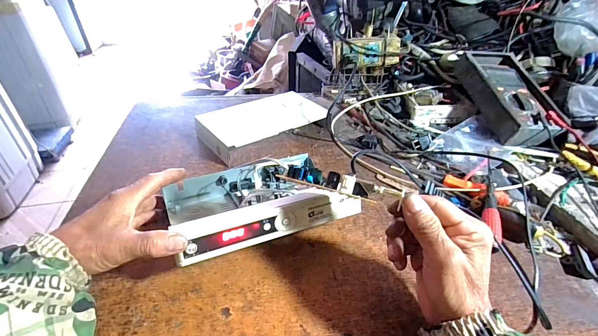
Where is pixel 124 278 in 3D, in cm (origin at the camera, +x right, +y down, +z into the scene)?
(-19.1, 12.1, 36.4)

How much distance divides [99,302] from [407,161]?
1.589 ft

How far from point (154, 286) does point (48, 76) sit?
2471 millimetres

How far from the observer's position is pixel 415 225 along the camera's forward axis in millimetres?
293

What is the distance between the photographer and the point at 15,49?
1.992m

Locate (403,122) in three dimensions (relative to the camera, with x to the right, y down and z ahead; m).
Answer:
(0.214, -0.094, 0.680)

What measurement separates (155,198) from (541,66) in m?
0.821

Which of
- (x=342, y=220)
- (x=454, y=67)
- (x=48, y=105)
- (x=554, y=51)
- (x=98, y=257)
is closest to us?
(x=98, y=257)

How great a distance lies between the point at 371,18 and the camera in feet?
2.296

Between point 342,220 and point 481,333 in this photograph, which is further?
point 342,220

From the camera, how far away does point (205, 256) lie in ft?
1.110

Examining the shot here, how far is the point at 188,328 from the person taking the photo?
32.2 cm

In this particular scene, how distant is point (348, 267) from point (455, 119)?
0.439 meters

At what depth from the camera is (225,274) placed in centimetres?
37.3

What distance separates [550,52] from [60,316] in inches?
39.35

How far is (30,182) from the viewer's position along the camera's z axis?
5.885 ft

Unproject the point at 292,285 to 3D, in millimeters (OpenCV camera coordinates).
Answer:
(-8, 129, 364)

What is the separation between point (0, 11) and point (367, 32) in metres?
2.247

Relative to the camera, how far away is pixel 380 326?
0.331m

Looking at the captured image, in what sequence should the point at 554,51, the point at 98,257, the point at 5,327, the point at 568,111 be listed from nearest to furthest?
the point at 5,327
the point at 98,257
the point at 568,111
the point at 554,51

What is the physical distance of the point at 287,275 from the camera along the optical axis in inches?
14.75

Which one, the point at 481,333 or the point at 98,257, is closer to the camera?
the point at 481,333

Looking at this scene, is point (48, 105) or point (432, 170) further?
point (48, 105)
